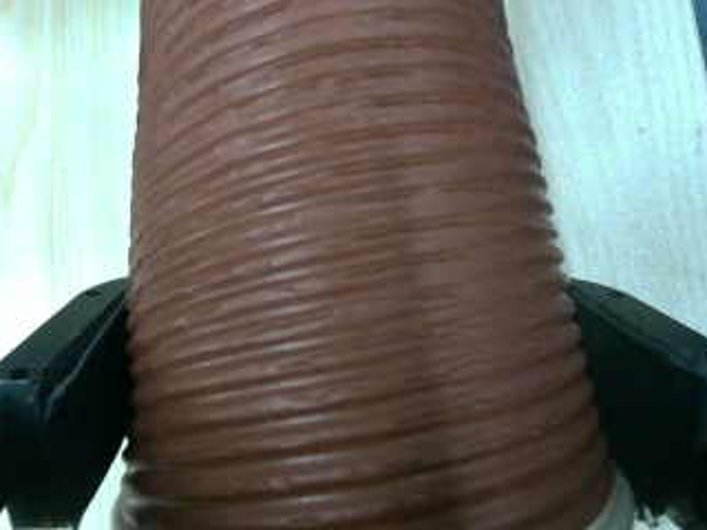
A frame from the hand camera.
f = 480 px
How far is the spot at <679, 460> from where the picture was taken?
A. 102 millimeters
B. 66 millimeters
B. 66 millimeters

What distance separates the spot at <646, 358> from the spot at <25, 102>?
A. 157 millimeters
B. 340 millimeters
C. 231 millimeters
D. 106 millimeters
C. 231 millimeters

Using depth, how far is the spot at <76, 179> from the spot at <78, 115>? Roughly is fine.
27 millimeters.

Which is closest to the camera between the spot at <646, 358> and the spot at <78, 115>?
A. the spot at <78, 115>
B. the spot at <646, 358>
B. the spot at <646, 358>

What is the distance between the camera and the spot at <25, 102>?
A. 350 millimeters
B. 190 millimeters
B. 190 millimeters

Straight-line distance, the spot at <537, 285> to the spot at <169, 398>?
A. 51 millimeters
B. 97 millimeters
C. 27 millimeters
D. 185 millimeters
A. 51 millimeters

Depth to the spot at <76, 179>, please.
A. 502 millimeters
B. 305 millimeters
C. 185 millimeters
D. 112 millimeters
C. 185 millimeters

